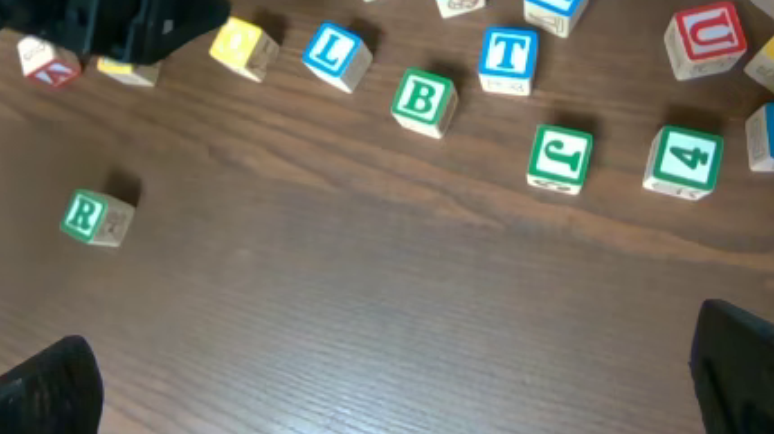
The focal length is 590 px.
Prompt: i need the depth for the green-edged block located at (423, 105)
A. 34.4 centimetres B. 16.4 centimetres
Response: A. 34.4 centimetres

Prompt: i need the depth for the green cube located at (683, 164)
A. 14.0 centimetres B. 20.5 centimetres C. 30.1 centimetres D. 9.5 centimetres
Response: C. 30.1 centimetres

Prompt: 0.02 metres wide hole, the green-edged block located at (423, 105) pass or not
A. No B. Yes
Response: A. No

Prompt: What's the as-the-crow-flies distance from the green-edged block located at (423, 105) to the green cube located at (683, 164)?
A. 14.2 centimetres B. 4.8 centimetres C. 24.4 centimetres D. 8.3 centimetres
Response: A. 14.2 centimetres

